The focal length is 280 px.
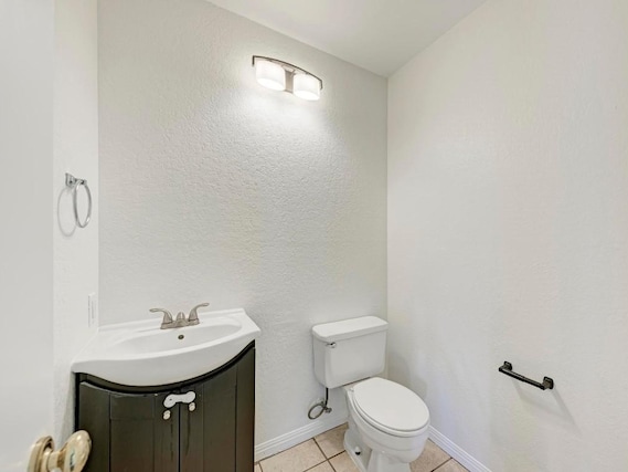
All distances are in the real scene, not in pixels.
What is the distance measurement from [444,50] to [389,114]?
52cm

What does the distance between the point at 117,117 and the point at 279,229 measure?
3.00 feet

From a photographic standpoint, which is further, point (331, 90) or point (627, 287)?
point (331, 90)

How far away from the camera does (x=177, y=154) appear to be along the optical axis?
141 cm

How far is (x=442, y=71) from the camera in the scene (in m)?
1.64

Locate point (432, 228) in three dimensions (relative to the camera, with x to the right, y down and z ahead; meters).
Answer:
(0.74, -0.05, 1.70)

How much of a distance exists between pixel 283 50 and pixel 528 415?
2.30m

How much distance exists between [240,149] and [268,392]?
1.39m

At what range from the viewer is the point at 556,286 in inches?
44.7

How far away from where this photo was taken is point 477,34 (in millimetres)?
1439

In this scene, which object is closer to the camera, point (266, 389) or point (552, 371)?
point (552, 371)

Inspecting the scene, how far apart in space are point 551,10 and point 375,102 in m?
1.04

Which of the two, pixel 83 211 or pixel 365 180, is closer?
pixel 83 211

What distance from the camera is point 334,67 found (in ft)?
6.02

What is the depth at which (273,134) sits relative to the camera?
162cm

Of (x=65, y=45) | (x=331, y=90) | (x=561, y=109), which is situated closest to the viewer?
(x=65, y=45)

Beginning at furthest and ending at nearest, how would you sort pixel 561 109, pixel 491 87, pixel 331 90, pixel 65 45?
pixel 331 90
pixel 491 87
pixel 561 109
pixel 65 45

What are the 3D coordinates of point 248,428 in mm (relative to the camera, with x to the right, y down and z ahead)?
(-290, 866, 1263)

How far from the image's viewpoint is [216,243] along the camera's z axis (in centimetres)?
149

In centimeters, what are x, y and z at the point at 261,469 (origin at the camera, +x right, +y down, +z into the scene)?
(-29, 128, 153)

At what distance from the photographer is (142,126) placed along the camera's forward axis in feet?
4.40

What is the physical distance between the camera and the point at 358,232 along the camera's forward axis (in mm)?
1918

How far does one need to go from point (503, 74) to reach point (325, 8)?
977 millimetres
